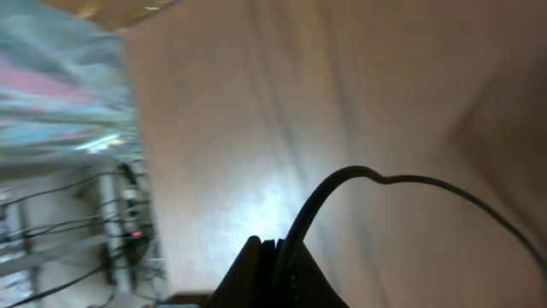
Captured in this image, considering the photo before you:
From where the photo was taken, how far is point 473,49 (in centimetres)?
22.5

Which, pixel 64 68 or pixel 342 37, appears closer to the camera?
pixel 342 37

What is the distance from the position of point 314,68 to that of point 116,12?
259mm

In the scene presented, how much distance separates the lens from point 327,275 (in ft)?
0.90

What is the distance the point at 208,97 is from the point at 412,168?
0.738ft

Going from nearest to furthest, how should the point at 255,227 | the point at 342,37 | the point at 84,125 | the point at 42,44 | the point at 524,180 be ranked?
the point at 524,180 → the point at 342,37 → the point at 255,227 → the point at 42,44 → the point at 84,125

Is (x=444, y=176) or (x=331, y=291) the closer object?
(x=331, y=291)

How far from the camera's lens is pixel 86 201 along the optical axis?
1617 millimetres

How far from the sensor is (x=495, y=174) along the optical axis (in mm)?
222

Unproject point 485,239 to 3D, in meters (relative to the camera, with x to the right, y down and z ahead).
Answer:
(0.173, 0.070, 0.226)

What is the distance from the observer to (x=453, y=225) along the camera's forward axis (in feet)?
0.77

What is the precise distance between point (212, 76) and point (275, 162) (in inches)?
4.87

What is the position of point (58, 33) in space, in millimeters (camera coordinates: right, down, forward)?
(-291, -162, 369)

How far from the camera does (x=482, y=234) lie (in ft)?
0.74

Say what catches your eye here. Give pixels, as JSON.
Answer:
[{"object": "long black cable", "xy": [343, 174]}]

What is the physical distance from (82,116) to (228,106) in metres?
0.60

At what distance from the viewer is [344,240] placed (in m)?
0.27

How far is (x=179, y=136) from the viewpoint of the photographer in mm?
337
